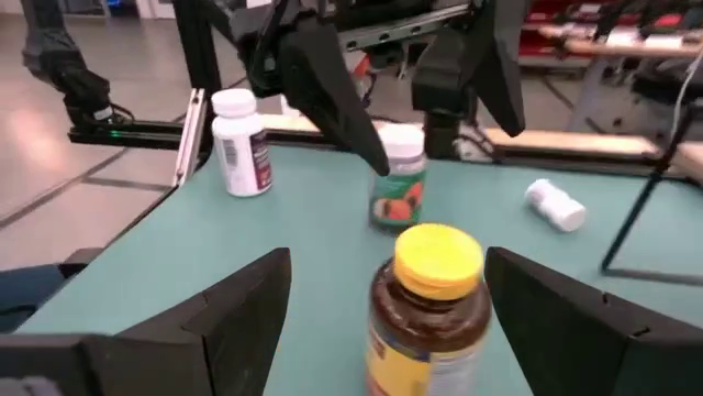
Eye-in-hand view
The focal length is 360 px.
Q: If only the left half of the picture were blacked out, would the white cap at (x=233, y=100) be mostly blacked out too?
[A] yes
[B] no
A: A
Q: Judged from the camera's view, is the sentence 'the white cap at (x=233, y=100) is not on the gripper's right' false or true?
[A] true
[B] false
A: A
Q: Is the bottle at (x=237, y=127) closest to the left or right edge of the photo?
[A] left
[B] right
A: A
